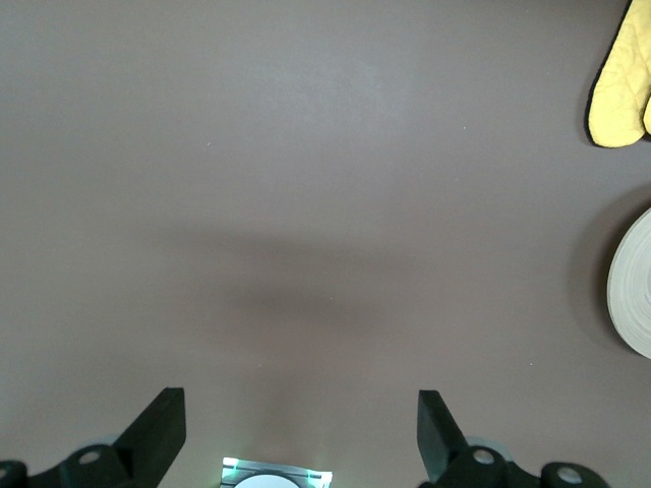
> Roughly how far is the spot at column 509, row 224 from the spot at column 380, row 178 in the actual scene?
21 cm
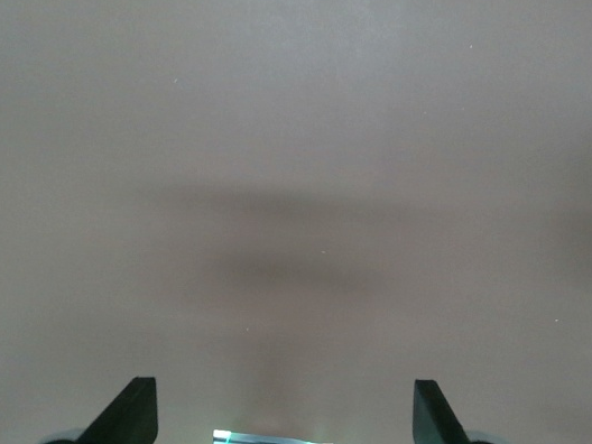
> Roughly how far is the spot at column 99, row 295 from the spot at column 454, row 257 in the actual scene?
52 cm
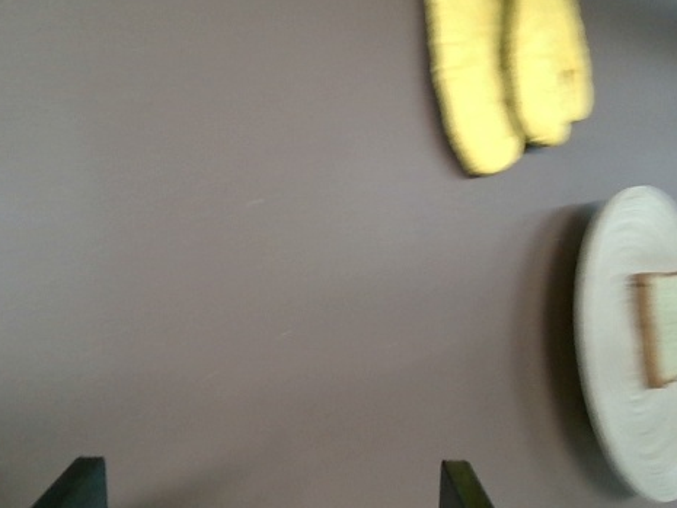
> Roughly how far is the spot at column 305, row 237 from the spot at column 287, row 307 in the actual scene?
4 cm
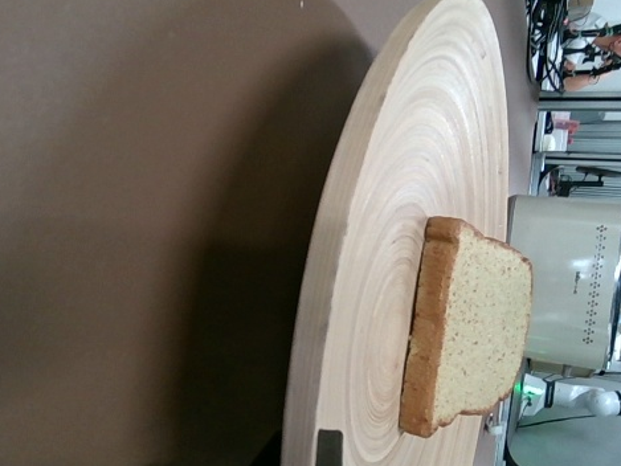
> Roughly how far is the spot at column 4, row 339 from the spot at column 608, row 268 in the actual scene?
71 cm
